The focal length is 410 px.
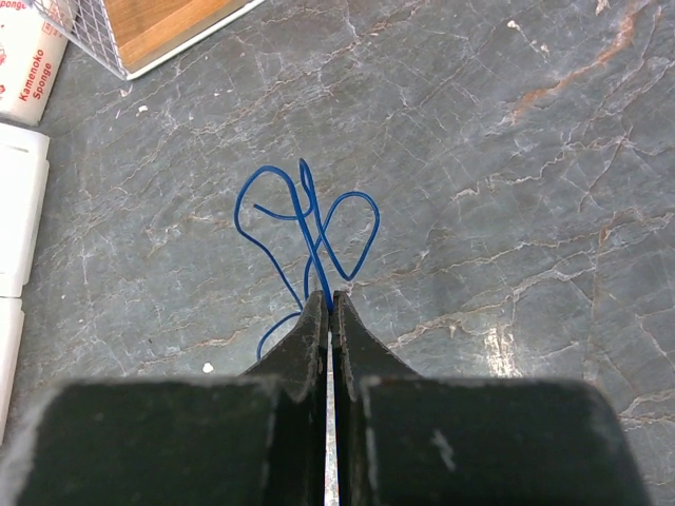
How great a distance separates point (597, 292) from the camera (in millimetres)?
215

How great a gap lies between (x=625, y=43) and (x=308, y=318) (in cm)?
24.6

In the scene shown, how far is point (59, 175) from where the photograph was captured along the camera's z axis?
12.92 inches

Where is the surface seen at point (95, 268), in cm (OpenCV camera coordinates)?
(-17.9, 1.1, 30.5)

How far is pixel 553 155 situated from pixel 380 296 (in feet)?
0.416

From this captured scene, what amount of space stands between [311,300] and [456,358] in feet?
0.415

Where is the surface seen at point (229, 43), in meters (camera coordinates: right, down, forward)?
(-0.078, -0.155, 0.302)

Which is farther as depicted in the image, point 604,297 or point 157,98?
point 157,98

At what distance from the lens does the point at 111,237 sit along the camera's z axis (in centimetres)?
30.5

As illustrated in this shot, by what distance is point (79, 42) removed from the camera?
0.274 metres

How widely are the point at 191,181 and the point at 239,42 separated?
0.109 m

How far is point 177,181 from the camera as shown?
29.6 centimetres

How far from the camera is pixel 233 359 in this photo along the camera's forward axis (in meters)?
0.265

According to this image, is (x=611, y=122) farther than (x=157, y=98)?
No

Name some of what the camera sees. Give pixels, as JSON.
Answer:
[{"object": "looped blue cable", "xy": [307, 221]}]

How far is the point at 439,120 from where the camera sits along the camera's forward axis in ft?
0.825

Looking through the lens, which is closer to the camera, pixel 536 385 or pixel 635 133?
pixel 536 385

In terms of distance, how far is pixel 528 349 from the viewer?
22.0cm
